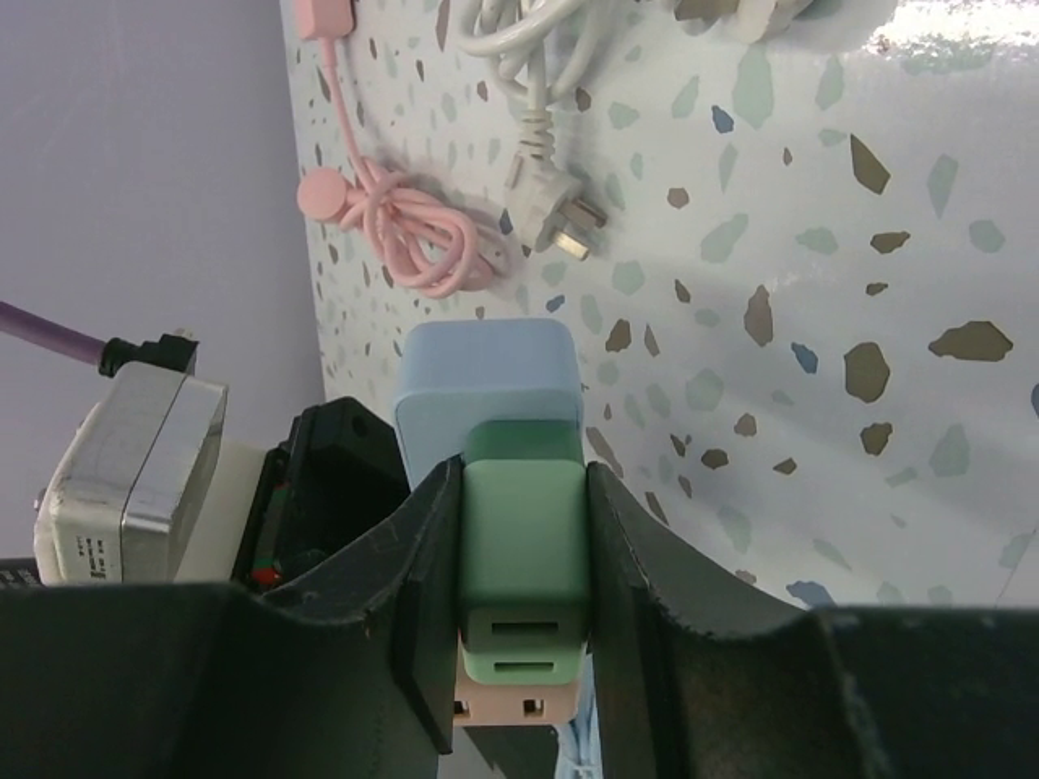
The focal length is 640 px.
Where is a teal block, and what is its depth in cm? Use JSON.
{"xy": [525, 585], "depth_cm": 11.5}
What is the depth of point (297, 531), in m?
0.191
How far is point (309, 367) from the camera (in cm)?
72.4
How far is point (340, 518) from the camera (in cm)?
21.0
